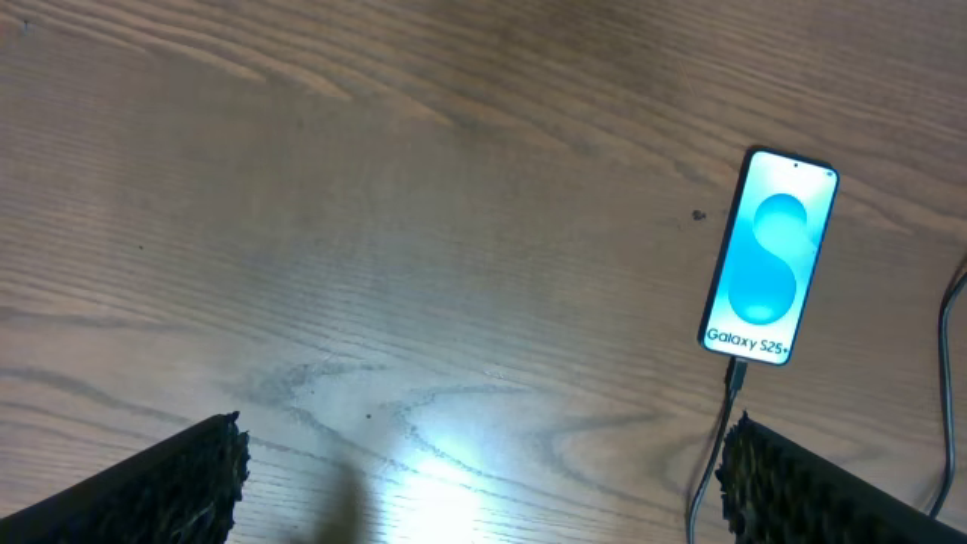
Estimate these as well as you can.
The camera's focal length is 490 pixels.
How long is a straight line from the fingertips to the phone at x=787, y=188?
Answer: About 374 mm.
